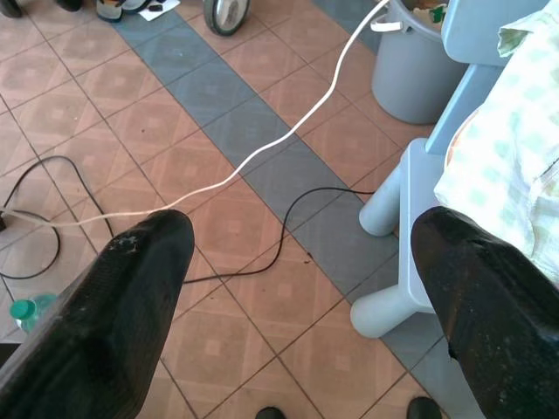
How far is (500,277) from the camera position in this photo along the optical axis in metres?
0.065

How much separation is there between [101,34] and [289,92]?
2.020 ft

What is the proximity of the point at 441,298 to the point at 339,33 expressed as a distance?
1.170 meters

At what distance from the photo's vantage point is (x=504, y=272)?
65 millimetres

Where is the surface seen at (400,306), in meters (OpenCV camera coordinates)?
(0.189, 0.159, 0.576)

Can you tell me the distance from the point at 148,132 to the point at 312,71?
50.0cm

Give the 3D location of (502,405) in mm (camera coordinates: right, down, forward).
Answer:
(40, 36, 65)

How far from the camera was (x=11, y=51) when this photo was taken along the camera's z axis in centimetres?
104.7

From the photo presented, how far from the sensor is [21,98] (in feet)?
3.239

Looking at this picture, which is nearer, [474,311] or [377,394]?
[474,311]

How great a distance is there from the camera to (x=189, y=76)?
1.026m

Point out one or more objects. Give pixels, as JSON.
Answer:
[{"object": "black cable", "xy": [283, 230]}, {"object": "white cord", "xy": [279, 140]}]

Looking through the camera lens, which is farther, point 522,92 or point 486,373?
point 522,92

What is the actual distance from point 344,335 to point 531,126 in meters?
0.631

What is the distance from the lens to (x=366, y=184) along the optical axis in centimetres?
90.8

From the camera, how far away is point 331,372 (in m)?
0.749

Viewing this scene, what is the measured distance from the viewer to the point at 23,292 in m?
0.797

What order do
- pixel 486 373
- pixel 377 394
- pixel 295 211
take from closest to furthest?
pixel 486 373, pixel 377 394, pixel 295 211
